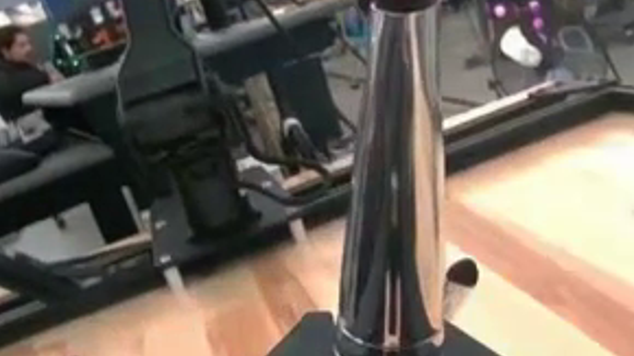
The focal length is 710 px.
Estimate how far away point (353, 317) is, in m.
0.09
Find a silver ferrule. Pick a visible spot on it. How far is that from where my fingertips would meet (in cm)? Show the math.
Where the fingertips would meet: pixel (372, 336), depth ≈ 10.9 cm
Silver ferrule: pixel (392, 265), depth ≈ 8.1 cm
Forward = object depth - fingertip depth = 8.1 - 10.9 = -2.8 cm
Right of the fingertips ≈ -0.1 cm
Down from the fingertips ≈ -1.3 cm
Total distance = sqrt(forward^2 + right^2 + down^2) = sqrt((-2.8)^2 + (-0.1)^2 + (-1.3)^2) = 3.1 cm
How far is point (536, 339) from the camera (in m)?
0.34
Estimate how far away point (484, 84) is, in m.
3.57
